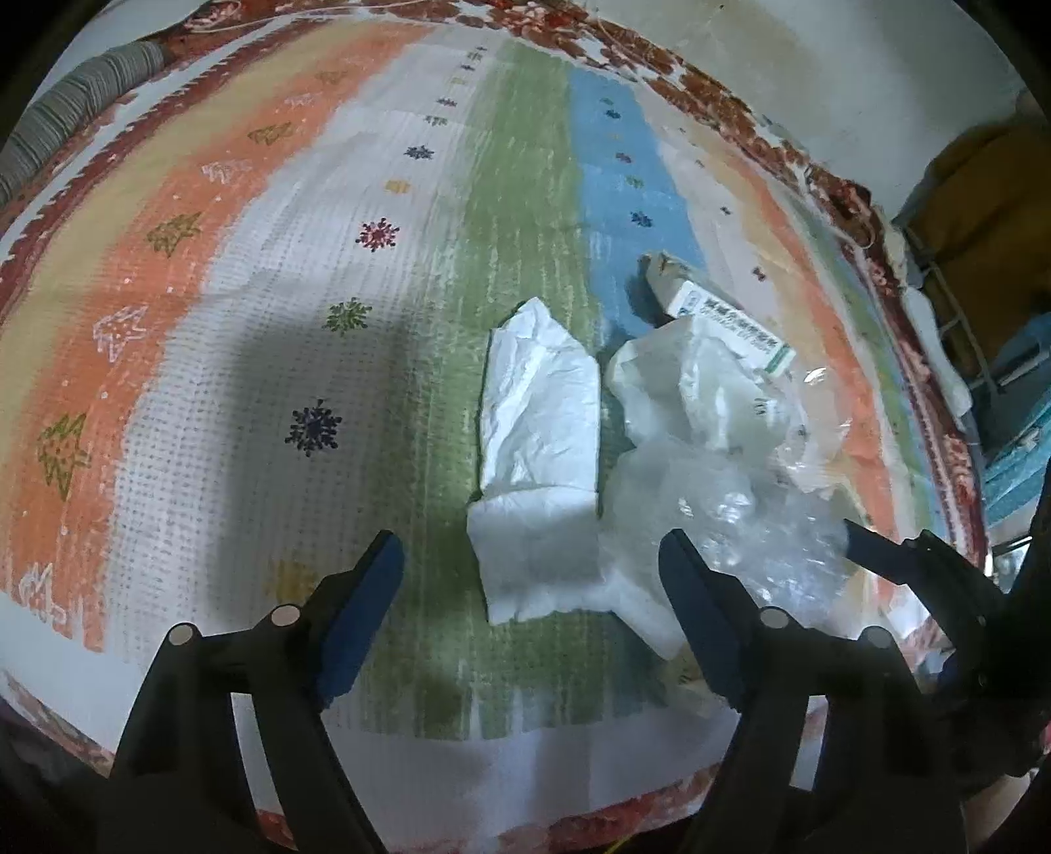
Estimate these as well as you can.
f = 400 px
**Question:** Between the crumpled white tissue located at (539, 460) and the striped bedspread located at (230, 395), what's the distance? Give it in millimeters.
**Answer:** 133

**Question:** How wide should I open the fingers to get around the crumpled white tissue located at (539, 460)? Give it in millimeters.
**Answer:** 47

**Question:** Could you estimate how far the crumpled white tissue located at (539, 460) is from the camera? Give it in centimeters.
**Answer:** 15.4

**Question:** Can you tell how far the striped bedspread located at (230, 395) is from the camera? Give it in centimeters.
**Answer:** 13.3

